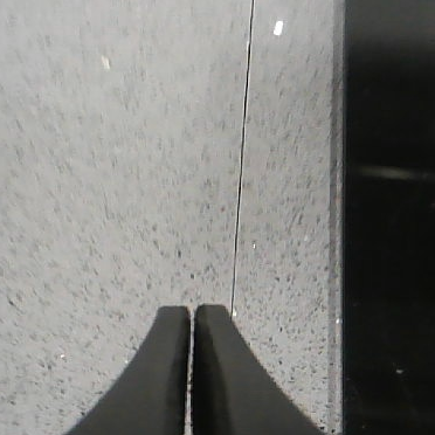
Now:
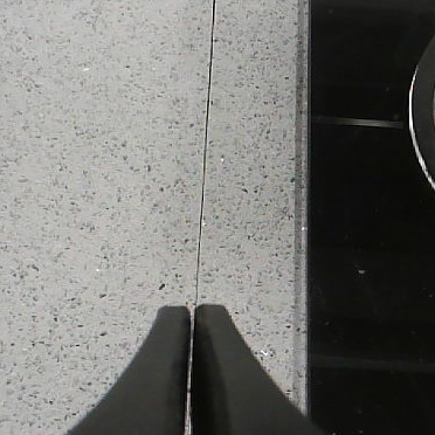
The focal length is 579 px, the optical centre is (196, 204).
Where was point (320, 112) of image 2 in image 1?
[355, 197]
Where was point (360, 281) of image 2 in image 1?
[398, 382]
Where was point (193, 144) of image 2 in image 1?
[224, 229]
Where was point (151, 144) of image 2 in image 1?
[182, 228]
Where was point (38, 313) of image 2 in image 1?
[65, 407]
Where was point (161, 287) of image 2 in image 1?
hidden
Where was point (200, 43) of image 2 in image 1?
[232, 123]
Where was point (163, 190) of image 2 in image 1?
[193, 277]
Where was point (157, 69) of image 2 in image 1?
[188, 150]
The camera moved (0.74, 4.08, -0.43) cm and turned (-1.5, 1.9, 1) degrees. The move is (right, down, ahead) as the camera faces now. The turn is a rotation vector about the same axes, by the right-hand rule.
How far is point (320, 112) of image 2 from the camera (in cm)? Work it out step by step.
In image 1: (355, 197)
Lens distortion: small
With the camera's turn undone = (355, 197) rotated by (1.5, -1.9, -1) degrees = (334, 179)
Shift in y = 179 − 112 = 67 px
Pixels from centre = 179 − 204 = -25 px
Depth = (focal length × move down − pixels from centre × move ahead) ÷ shift = (579 × 4.08 − (-25) × (-0.43)) ÷ 67 = (2362.32 − 10.75) ÷ 67 = 2351.57 ÷ 67 = 35.1 cm
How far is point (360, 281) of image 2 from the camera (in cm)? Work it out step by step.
In image 1: (398, 382)
Lens distortion: small
With the camera's turn undone = (398, 382) rotated by (1.5, -1.9, -1) degrees = (378, 360)
Shift in y = 360 − 281 = 79 px
Pixels from centre = 360 − 204 = 156 px
Depth = (focal length × move down − pixels from centre × move ahead) ÷ shift = (579 × 4.08 − 156 × (-0.43)) ÷ 79 = (2362.32 − (-67.08)) ÷ 79 = 2429.4 ÷ 79 = 30.8 cm
